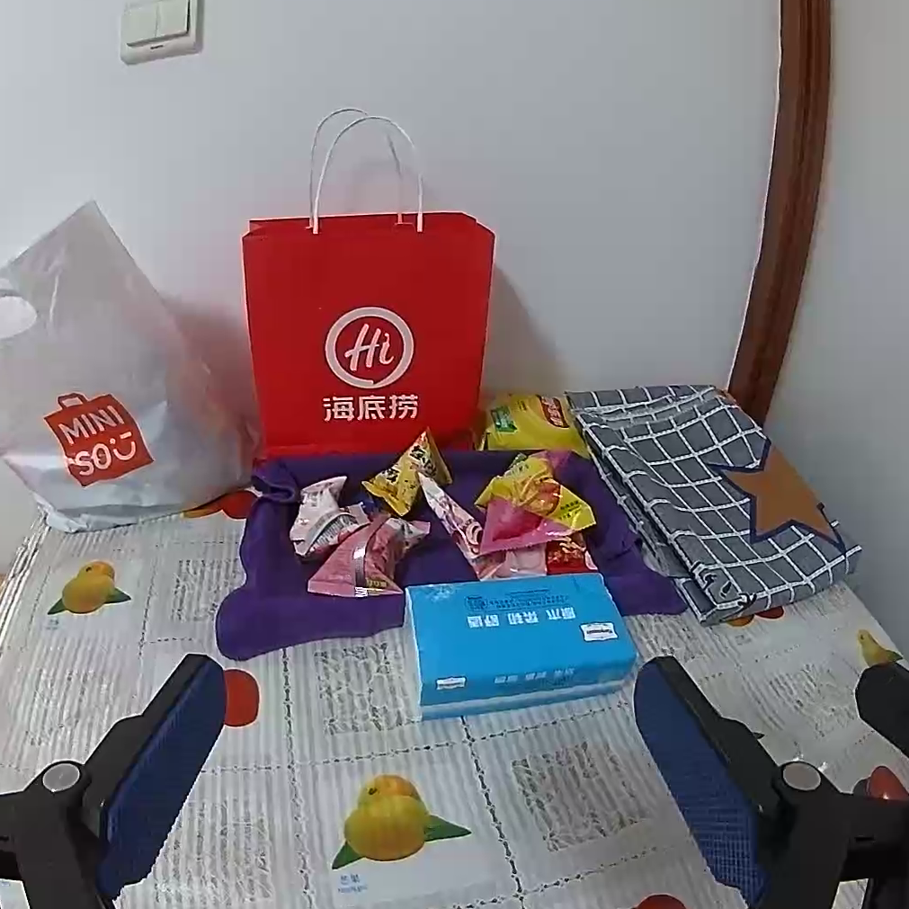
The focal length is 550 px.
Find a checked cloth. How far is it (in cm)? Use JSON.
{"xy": [702, 498], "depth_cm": 56.5}
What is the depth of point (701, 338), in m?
0.716
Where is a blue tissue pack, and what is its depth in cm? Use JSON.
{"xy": [518, 646], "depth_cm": 36.1}
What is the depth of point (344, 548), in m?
0.453
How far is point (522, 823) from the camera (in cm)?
31.0
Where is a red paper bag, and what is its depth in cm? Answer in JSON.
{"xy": [367, 336], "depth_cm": 50.5}
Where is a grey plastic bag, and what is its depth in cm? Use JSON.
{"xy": [100, 390], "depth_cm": 41.7}
